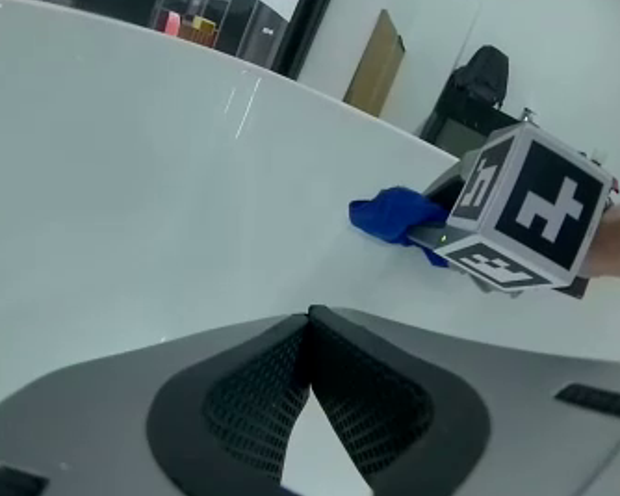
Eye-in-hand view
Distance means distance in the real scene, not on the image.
distance between the point at 43,212 and the point at 379,121 = 40.3 cm
real distance the point at 292,90 to the point at 279,275 = 26.7 cm
the point at 379,121 camera range = 33.0 cm
camera range to the point at 251,337 = 9.5 cm
camera depth of the point at 218,339 = 9.1 cm
closer one (the point at 375,21, the point at 279,275) = The point at 279,275
range to the point at 43,212 = 22.0 cm
the point at 292,90 distance to camera = 35.9 cm
